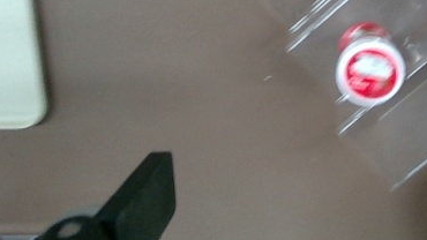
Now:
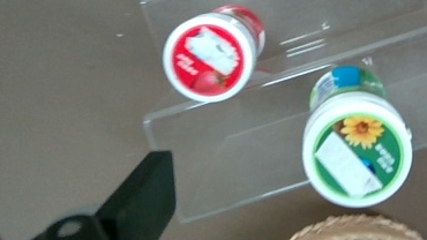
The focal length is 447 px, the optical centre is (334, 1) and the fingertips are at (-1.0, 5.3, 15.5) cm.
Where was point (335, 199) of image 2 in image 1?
out of view
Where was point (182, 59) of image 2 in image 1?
[354, 80]
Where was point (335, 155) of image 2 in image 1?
out of view
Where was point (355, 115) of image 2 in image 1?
out of view
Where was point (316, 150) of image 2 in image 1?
out of view
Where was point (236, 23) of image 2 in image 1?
[379, 40]
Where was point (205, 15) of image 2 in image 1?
[356, 44]
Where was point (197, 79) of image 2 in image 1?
[370, 88]
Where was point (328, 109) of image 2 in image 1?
out of view
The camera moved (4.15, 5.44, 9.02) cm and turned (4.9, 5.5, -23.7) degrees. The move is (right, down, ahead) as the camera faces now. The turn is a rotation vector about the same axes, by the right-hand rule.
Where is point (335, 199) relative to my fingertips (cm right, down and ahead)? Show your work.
Match in image 1: out of view, so can't triangulate
Depth ≈ 21.8 cm
Right of the camera = (x − centre x) × depth / focal length = (335 − 334) × 21.8 / 447 = 0.0 cm
Down from the camera = (y − centre y) × depth / focal length = (199 − 1) × 21.8 / 447 = 9.7 cm
From the fingertips = (right, down, depth) − fingertips = (0.0, 9.7, 21.8) − (-1.0, 5.3, 15.5) = (1.0, 4.4, 6.3) cm
Between the fingers? no
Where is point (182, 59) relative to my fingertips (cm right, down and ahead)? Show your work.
Match in image 1: (354, 80)
Lens distortion: small
Corrected for the turn = (354, 80) rotated by (-4.9, -5.5, 23.7) degrees = (270, 112)
Parallax in x = 270 − 182 = 88 px
Pixels from centre = 270 − 334 = -64 px
Depth = (focal length × move right − pixels from centre × move ahead) / parallax = (447 × 4.15 − (-64) × 9.02) / 88 = (1855.05 − (-577.28)) / 88 = 2432.33 / 88 = 27.6 cm
Right of the camera = (x − centre x) × depth / focal length = (182 − 334) × 27.6 / 447 = -9.4 cm
Down from the camera = (y − centre y) × depth / focal length = (59 − 1) × 27.6 / 447 = 3.6 cm
From the fingertips = (right, down, depth) − fingertips = (-9.4, 3.6, 27.6) − (-1.0, 5.3, 15.5) = (-8.4, -1.7, 12.1) cm
Between the fingers? no
